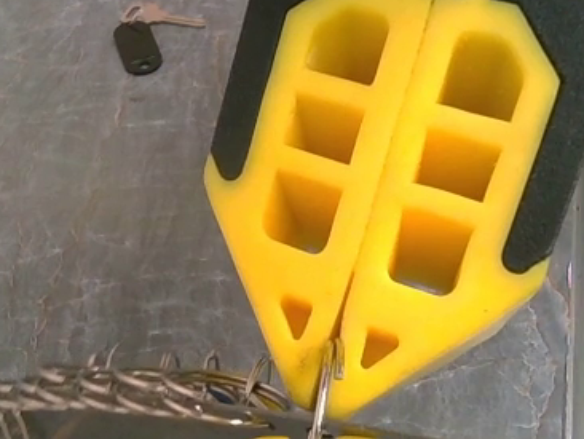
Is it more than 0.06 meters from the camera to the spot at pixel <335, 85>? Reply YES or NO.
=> YES
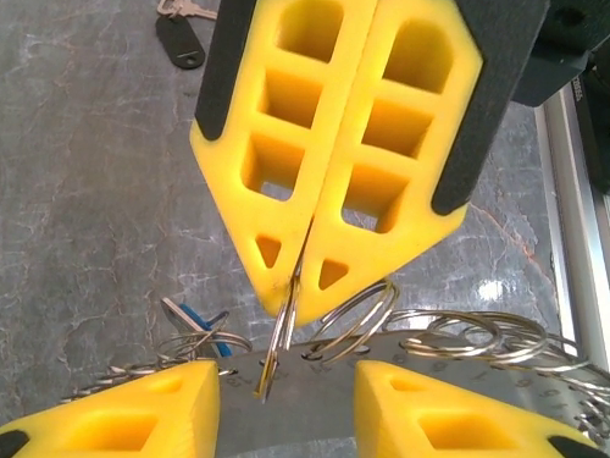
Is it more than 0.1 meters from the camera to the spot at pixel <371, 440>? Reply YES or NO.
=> NO
